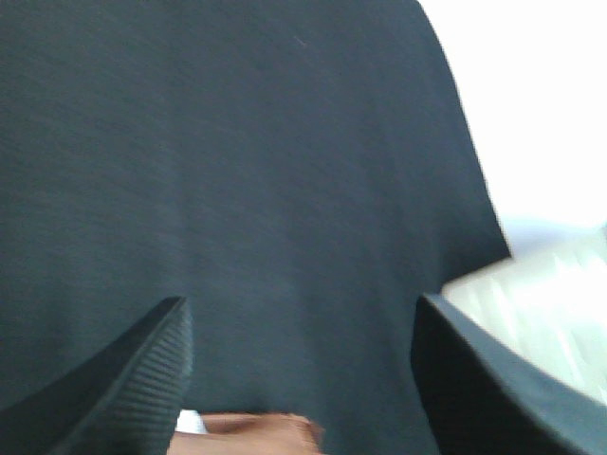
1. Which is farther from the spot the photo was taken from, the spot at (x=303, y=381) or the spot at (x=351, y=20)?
spot at (x=351, y=20)
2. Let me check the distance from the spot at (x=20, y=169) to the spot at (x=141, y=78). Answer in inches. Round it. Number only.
5
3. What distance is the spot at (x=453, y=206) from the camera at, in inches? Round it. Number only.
27
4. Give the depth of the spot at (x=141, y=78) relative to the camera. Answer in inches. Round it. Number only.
14
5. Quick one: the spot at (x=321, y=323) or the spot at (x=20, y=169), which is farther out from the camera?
spot at (x=321, y=323)
